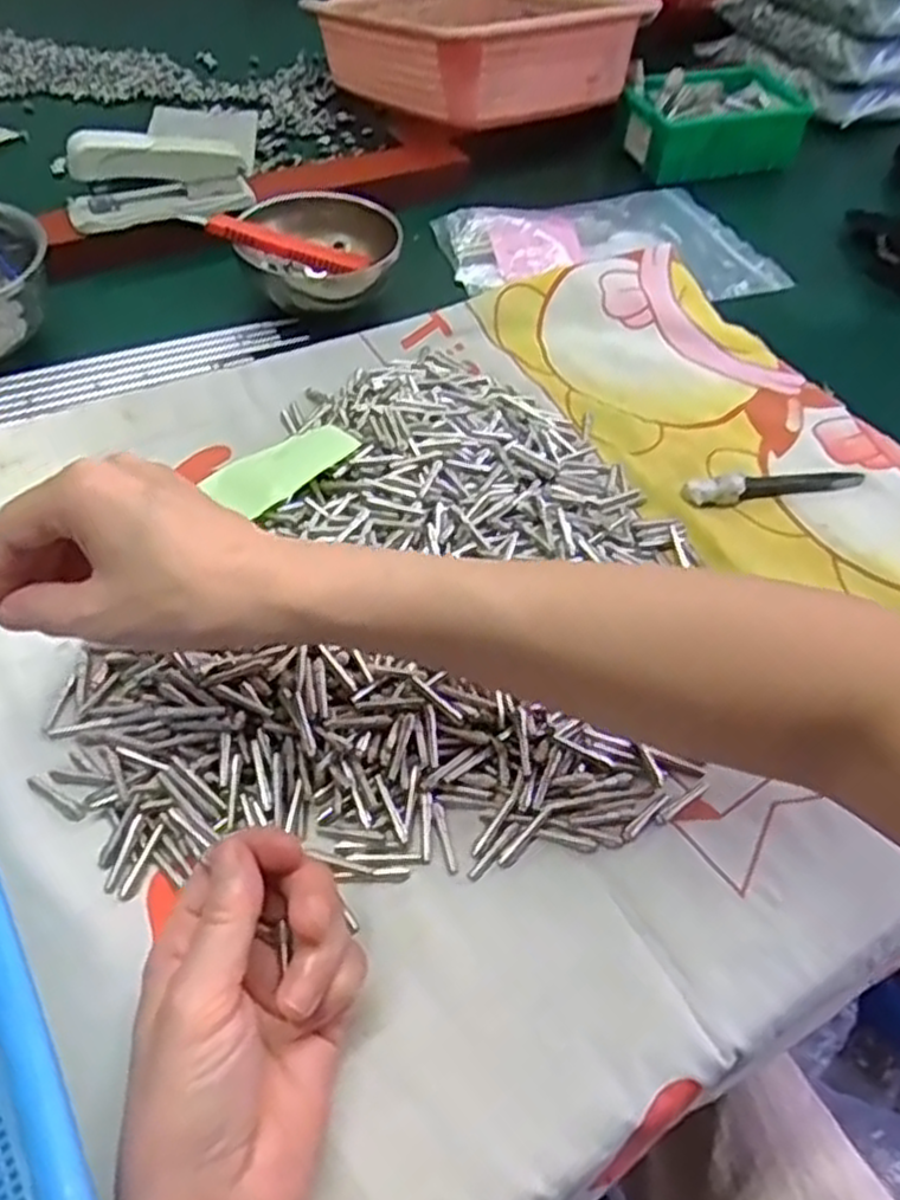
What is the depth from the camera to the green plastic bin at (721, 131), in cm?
75.9
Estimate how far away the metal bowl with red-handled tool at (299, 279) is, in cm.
57.9
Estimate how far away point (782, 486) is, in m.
0.484
